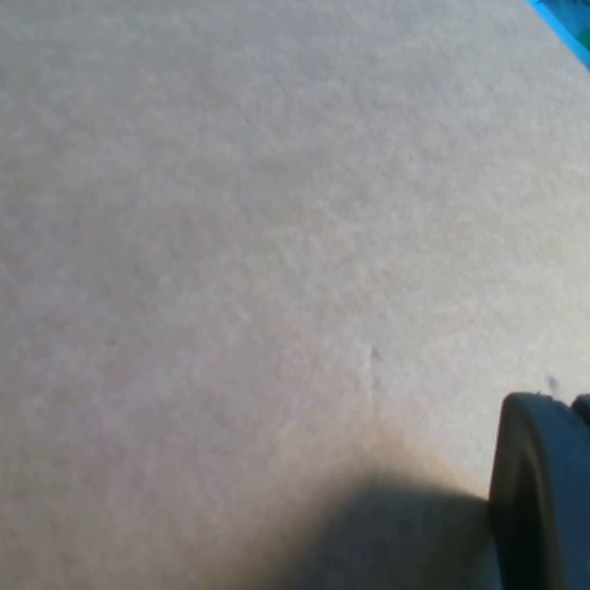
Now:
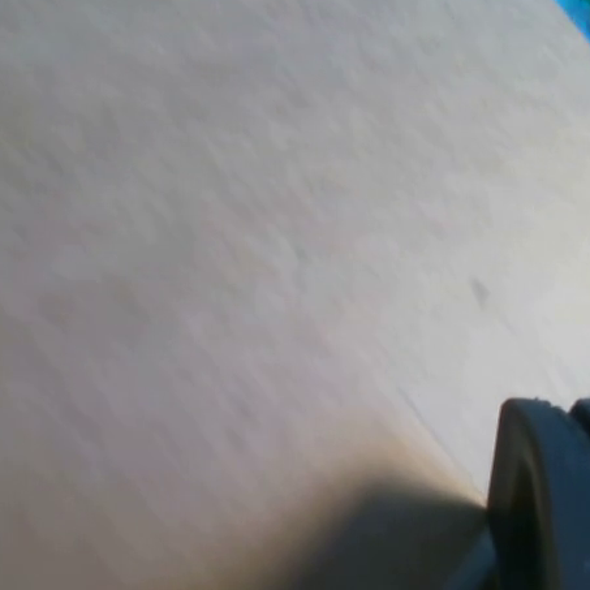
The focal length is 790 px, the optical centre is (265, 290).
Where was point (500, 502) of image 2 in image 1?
on the gripper
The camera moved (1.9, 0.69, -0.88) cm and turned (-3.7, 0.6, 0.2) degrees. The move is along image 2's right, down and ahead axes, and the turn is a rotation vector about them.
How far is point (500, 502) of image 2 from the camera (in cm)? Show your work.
Same point in image 1: it moves with the camera, so can't triangulate
Depth by eye ≈ 11.2 cm
